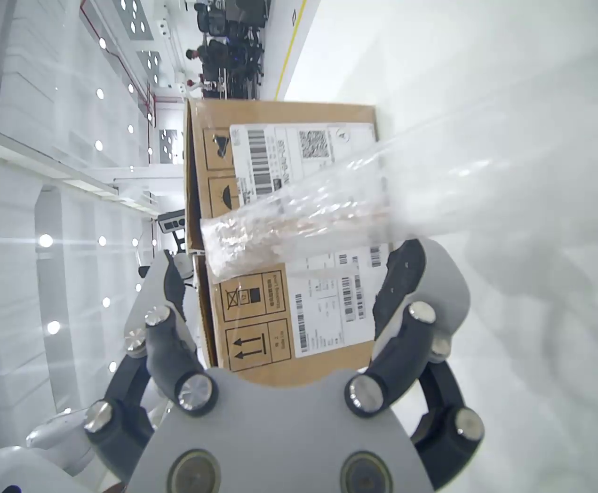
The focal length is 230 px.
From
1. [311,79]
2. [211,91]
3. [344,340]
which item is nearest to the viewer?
[344,340]

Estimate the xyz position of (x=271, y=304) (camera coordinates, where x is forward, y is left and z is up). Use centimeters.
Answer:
(16.8, 2.2, -4.3)

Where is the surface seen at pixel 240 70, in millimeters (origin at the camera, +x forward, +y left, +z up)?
(3649, 1033, 3085)

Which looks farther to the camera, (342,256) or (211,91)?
(211,91)

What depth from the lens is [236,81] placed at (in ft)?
12.43

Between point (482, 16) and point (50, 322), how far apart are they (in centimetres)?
561.5

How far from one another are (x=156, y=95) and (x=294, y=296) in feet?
24.01

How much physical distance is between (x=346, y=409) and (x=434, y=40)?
0.20 metres

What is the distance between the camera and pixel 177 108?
17.809 ft

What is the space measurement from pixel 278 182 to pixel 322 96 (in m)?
0.21

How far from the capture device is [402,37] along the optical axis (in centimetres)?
15.2

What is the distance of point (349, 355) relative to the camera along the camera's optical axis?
18.1 centimetres

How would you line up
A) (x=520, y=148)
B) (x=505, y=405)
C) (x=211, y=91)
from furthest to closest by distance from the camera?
(x=211, y=91), (x=505, y=405), (x=520, y=148)

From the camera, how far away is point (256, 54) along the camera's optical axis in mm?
3498

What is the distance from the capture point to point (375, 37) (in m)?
0.18

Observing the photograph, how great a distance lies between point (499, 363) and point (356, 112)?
206mm

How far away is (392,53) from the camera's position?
0.540 ft

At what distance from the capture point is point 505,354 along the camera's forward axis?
120 mm

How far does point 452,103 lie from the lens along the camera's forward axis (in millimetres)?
128

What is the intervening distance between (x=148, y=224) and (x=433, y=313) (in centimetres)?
757.9

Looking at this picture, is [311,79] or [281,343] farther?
[311,79]

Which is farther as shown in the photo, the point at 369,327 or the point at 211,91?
the point at 211,91

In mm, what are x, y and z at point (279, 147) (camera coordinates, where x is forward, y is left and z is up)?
(172, 16, 78)
